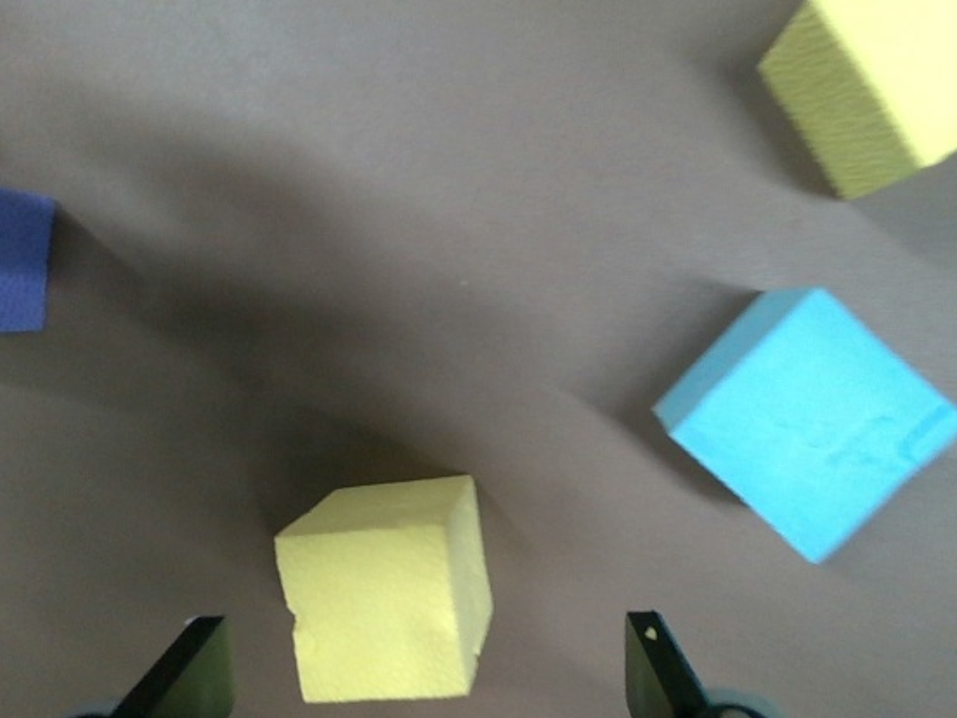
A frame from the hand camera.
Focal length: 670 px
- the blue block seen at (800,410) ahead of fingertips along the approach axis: 3.8cm
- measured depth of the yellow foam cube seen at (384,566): 21.1cm
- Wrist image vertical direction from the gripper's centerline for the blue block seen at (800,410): up
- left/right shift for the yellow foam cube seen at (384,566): 1.7cm left
